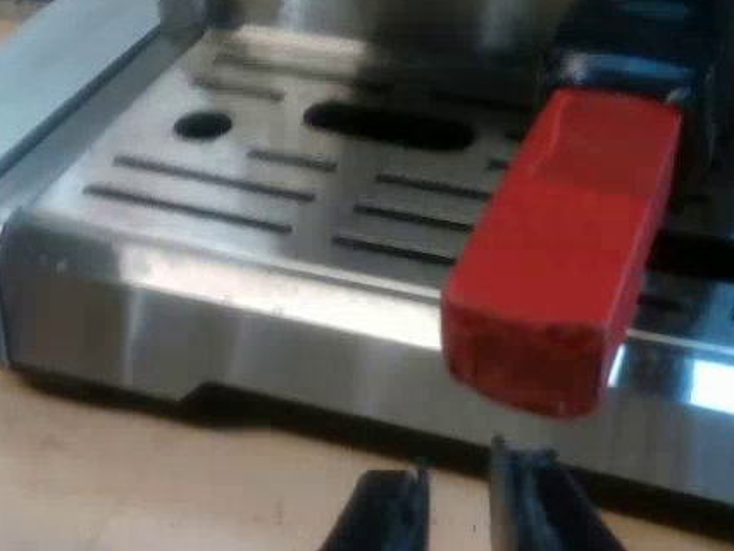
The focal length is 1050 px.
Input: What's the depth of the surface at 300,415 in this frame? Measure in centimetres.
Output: 32.0 cm, roughly.
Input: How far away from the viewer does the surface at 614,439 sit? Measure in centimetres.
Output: 25.6 cm, roughly.
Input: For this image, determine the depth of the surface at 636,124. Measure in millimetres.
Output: Maybe 147 mm.
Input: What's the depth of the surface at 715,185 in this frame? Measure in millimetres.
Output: Roughly 296 mm.
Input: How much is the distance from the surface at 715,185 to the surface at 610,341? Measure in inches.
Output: About 7.5 in.
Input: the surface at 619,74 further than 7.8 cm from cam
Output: Yes
